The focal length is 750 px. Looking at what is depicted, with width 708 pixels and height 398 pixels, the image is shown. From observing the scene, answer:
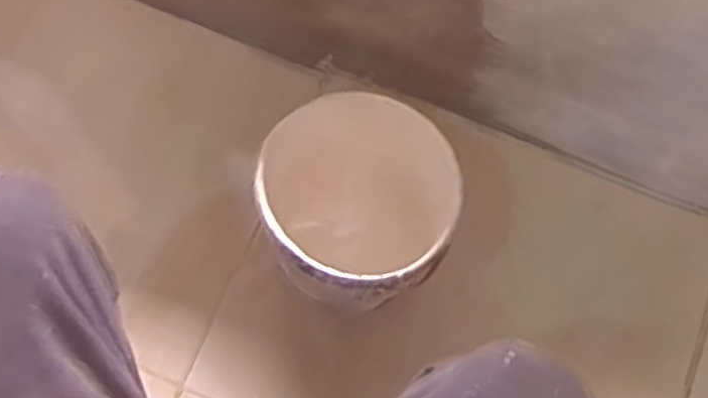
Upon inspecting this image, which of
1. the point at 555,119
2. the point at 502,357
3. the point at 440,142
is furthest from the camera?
the point at 555,119

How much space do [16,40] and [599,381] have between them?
75.5 cm

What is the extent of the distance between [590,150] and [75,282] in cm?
55.6

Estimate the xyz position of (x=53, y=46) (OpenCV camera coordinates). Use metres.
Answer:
(-0.351, -0.178, 0.879)

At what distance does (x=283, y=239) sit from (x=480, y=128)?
311mm

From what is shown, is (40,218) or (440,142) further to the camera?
(440,142)

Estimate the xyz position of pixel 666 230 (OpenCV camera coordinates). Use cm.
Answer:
(34.2, 3.4, 82.3)

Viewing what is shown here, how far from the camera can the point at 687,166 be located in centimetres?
77.5

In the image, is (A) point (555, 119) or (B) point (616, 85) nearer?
(B) point (616, 85)

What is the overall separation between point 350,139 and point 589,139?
26.9 centimetres

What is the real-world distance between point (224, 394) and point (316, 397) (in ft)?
0.310

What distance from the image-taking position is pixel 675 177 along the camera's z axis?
2.615 ft

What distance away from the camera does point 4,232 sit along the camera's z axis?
453mm

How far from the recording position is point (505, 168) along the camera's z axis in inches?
32.14

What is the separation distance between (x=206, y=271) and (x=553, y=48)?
41.6 centimetres

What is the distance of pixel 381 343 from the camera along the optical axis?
2.545 feet

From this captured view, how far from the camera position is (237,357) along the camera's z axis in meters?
0.779

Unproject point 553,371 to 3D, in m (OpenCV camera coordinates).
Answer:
(0.121, 0.105, 0.456)

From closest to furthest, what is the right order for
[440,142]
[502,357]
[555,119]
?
[502,357], [440,142], [555,119]

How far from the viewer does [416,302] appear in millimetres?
786

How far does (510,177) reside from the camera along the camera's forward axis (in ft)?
2.671

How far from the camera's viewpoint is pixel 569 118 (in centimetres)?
77.8

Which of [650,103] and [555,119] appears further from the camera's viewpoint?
[555,119]
